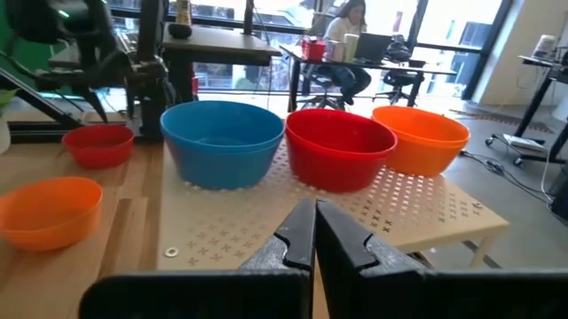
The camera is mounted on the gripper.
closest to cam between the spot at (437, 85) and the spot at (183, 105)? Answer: I'd say the spot at (183, 105).
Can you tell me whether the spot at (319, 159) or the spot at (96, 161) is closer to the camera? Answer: The nearer one is the spot at (319, 159).
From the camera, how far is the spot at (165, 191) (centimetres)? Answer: Close to 25.4 cm.
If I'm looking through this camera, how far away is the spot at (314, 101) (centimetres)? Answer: 328.4 cm or so.
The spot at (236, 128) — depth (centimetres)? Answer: Close to 31.9 cm.
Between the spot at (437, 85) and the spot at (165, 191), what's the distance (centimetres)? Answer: ~499.2 cm
